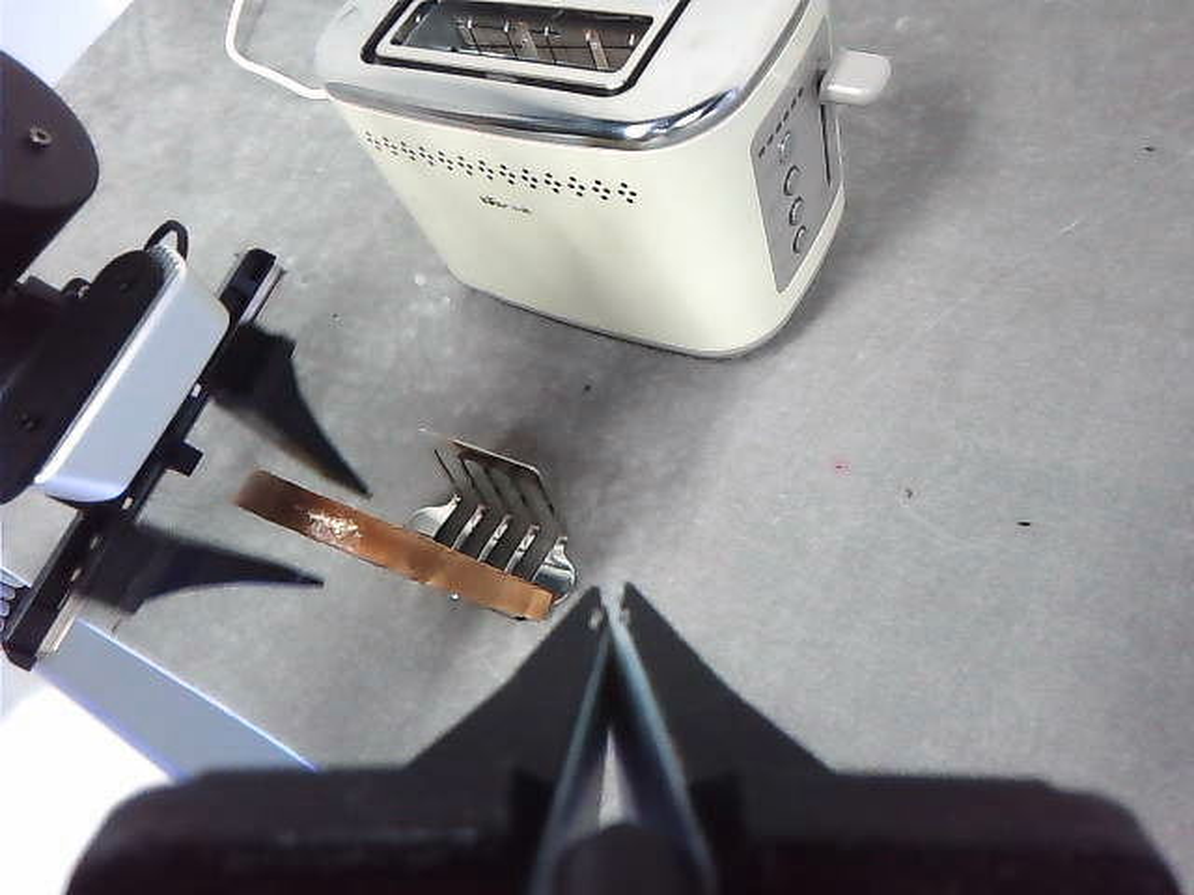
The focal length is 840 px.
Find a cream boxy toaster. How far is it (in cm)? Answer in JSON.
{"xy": [620, 166], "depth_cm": 35.9}
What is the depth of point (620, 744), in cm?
11.8
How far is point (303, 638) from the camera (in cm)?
48.8
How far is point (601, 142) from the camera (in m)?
0.353
